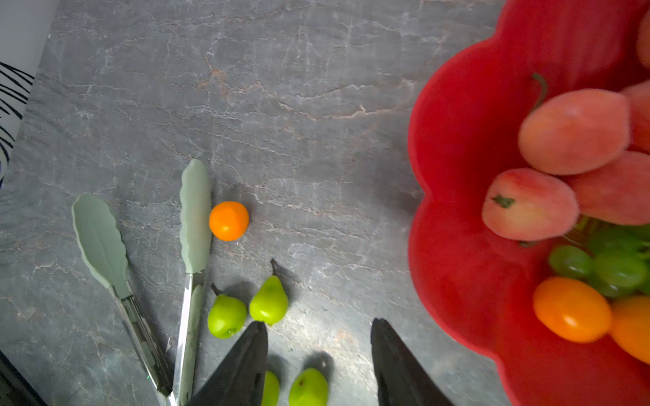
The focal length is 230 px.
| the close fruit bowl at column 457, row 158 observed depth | 150 mm |
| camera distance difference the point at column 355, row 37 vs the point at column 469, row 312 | 61 mm |
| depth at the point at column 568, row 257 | 141 mm |
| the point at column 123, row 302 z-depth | 227 mm |
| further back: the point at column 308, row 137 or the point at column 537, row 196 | the point at column 308, row 137 |
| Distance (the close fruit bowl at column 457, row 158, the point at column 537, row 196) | 45 mm |
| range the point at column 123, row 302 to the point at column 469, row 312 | 299 mm |
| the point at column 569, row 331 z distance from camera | 130 mm |
